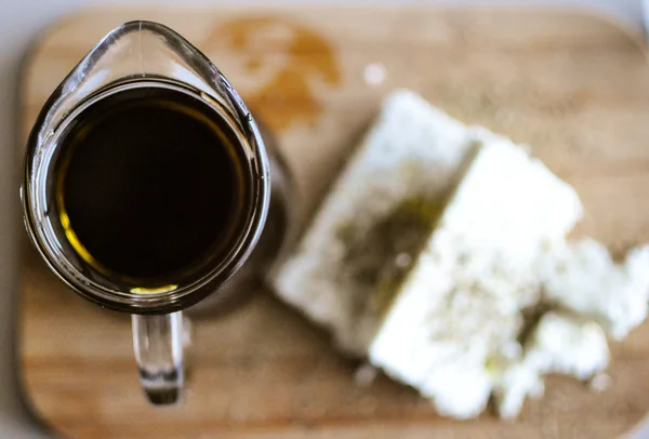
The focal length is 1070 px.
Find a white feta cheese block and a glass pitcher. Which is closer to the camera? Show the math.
White feta cheese block: at (475, 277), depth: about 40.2 cm
Glass pitcher: at (154, 189), depth: about 34.1 cm
Comparison: 34.1 < 40.2
Answer: glass pitcher
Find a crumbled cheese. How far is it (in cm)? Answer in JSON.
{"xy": [459, 266], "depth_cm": 40.1}
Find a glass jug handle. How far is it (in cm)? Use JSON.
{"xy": [160, 356], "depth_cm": 34.5}
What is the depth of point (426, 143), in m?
0.41
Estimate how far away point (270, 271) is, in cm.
40.6
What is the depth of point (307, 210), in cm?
41.3
